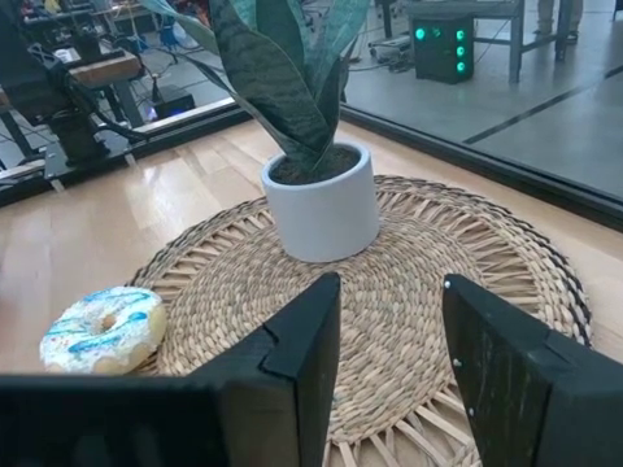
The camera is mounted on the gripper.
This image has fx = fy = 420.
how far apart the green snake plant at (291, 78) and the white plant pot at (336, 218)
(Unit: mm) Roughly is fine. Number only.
118
